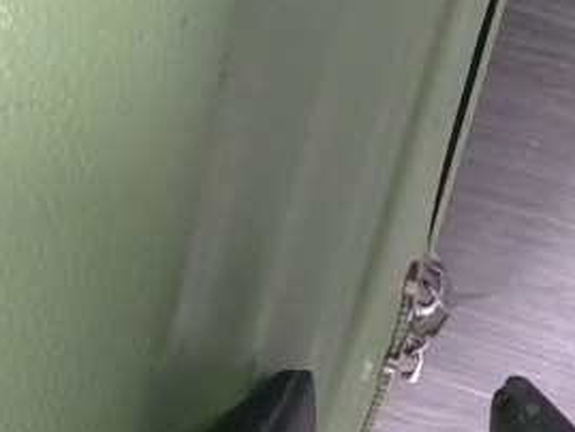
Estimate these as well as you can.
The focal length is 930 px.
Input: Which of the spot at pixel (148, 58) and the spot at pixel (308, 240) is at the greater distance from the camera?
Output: the spot at pixel (308, 240)
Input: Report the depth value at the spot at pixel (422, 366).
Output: 33.0 centimeters
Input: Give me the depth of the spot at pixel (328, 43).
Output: 13.0 centimeters
